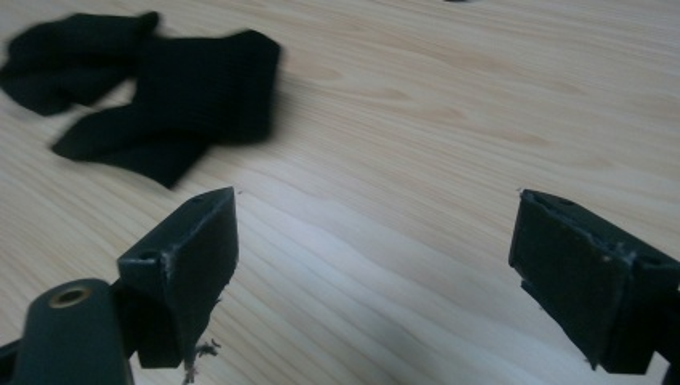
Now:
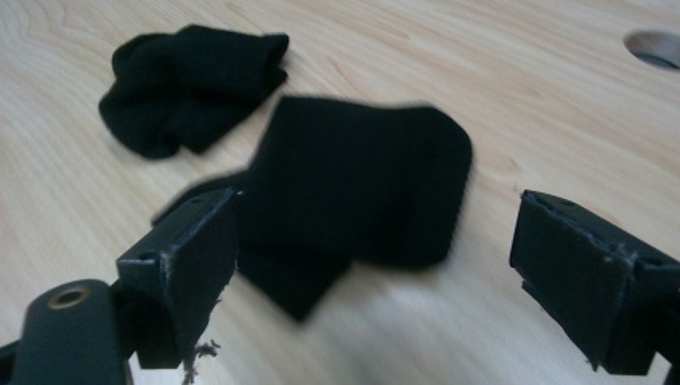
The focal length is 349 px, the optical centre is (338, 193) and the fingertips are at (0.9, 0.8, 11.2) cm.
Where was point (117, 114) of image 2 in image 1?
[16, 84]
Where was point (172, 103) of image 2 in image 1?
[62, 70]
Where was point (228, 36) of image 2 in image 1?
[108, 18]
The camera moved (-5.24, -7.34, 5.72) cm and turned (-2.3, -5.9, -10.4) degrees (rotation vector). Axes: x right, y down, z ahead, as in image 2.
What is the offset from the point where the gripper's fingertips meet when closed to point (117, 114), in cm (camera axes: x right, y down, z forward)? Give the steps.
Same point in image 1: (16, 84)
Lens distortion: small
Without the rotation = (16, 84) rotated by (2.3, 5.9, 10.4) degrees = (96, 28)
Parallax in y = 28 - 114 = -86 px
Pixels from centre = 28 - 193 = -165 px
Depth = (focal length * move down - pixels from centre * move ahead) / parallax = (349 * (-7.34) - (-165) * 5.72) / (-86) = (-2561.66 - (-943.8)) / (-86) = -1617.86 / (-86) = 18.8 cm
Right of the camera = (x - centre x) * depth / focal length = (117 - 338) * 18.8 / 349 = -11.9 cm
Down from the camera = (y - centre y) * depth / focal length = (114 - 193) * 18.8 / 349 = -4.3 cm
Offset = (right, down, depth) - fingertips = (-11.9, -4.3, 18.8) - (0.9, 0.8, 11.2) = (-12.8, -5.1, 7.6) cm
Would the fingertips close on that exact spot? no
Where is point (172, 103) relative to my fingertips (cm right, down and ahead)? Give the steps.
Same point in image 1: (62, 70)
Lens distortion: small
Without the rotation = (62, 70) rotated by (2.3, 5.9, 10.4) degrees = (138, 21)
Parallax in y = 21 - 103 = -82 px
Pixels from centre = 21 - 193 = -172 px
Depth = (focal length * move down - pixels from centre * move ahead) / parallax = (349 * (-7.34) - (-172) * 5.72) / (-82) = (-2561.66 - (-983.84)) / (-82) = -1577.82 / (-82) = 19.2 cm
Right of the camera = (x - centre x) * depth / focal length = (172 - 338) * 19.2 / 349 = -9.1 cm
Down from the camera = (y - centre y) * depth / focal length = (103 - 193) * 19.2 / 349 = -5.0 cm
Offset = (right, down, depth) - fingertips = (-9.1, -5.0, 19.2) - (0.9, 0.8, 11.2) = (-10.0, -5.8, 8.0) cm
Would the fingertips close on that exact spot? no
